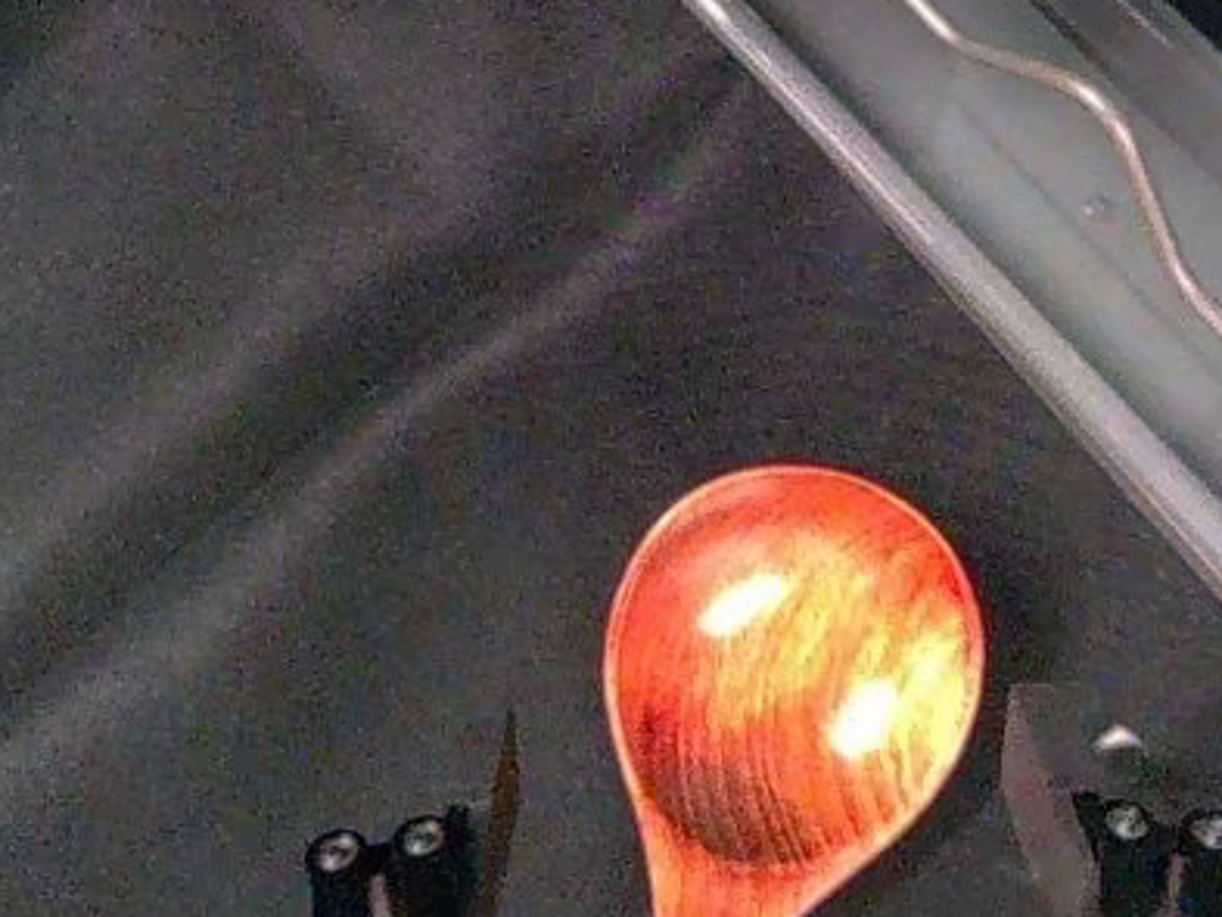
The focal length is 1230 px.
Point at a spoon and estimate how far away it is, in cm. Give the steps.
Location: (794, 635)
Edge pixels: (763, 467), (829, 891)
Apparent size = √((829 - 763)² + (891 - 467)²) = 429 px
Actual size ≈ 6.8 cm
Depth = focal length · actual size / apparent size = 1230 · 6.8 / 429 = 19.5 cm
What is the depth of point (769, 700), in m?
0.20
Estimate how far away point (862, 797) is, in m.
0.20
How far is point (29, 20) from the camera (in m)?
0.27
